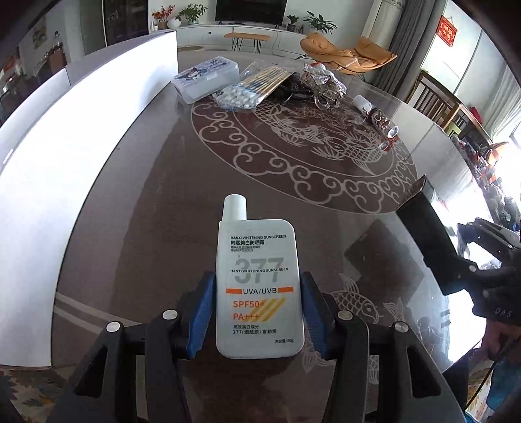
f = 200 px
A gripper closing on the white sunscreen bottle @ <258, 289> needs an opening of about 5 centimetres.
The depth of the crumpled silvery wrapper @ <321, 79> is 23 centimetres.
The distance of the tall white container @ <257, 314> from the crumpled silvery wrapper @ <321, 79> is about 31 centimetres.
From the camera's viewpoint, the closer of the white sunscreen bottle @ <258, 289> and the dark patterned table @ <146, 202> is the white sunscreen bottle.
